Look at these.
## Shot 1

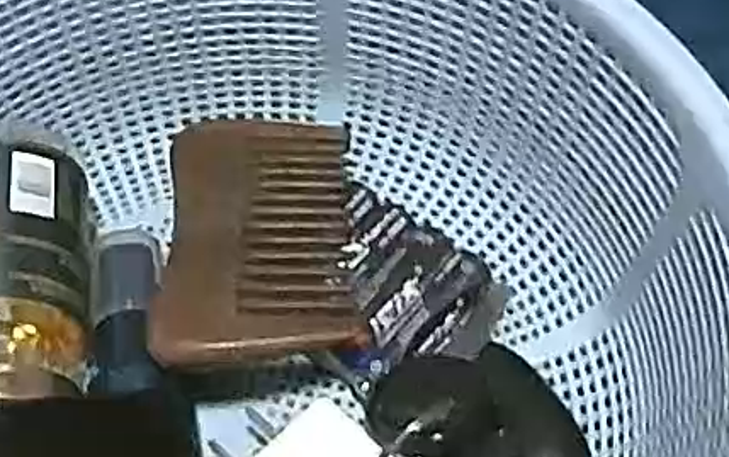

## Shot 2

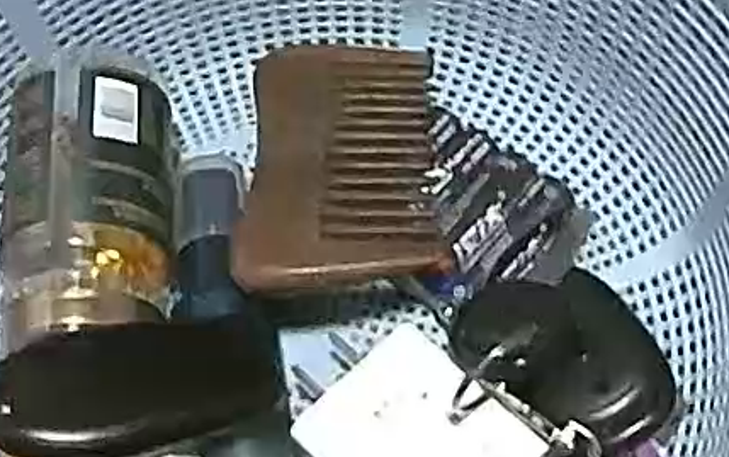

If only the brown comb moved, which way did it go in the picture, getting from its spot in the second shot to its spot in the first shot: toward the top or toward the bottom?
toward the bottom
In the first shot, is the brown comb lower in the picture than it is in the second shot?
yes
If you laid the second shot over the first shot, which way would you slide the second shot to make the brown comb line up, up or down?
down
